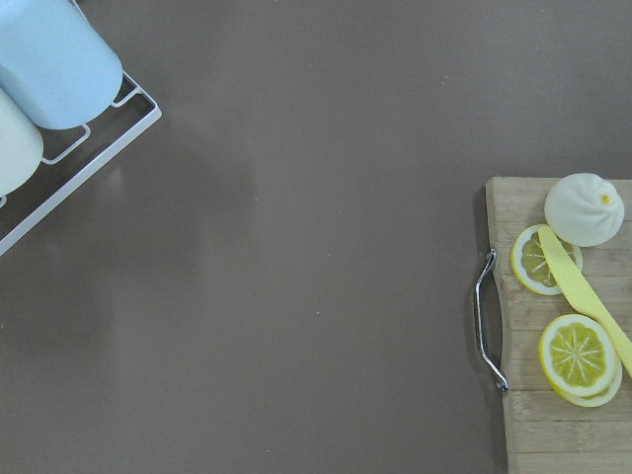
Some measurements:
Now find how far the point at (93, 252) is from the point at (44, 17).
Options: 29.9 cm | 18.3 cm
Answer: 18.3 cm
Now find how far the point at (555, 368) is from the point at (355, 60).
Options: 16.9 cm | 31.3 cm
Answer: 31.3 cm
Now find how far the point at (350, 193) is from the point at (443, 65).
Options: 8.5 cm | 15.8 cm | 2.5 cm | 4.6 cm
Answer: 15.8 cm
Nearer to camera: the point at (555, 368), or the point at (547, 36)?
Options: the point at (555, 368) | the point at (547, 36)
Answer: the point at (555, 368)
